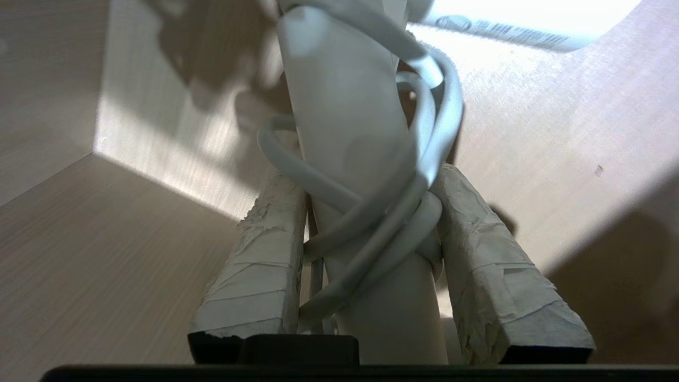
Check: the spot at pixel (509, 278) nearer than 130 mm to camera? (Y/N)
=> Y.
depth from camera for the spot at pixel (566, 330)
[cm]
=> 6.8
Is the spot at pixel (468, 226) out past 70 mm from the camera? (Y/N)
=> Y.
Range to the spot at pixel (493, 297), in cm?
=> 7.4
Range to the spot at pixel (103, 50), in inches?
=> 6.1
